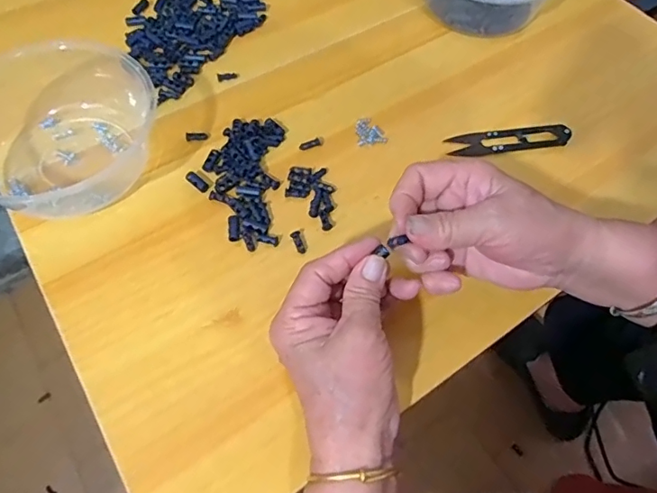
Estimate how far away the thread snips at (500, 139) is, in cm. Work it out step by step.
Edges: (444, 143), (571, 129)
Actual span ~ 10.5 cm
Span in pixels = sqrt((571 - 444)**2 + (143 - 129)**2) = 128 px
Focal length ~ 510 px
Distance = focal length * actual span / span in pixels = 510 * 10.5 / 128 = 41.8 cm
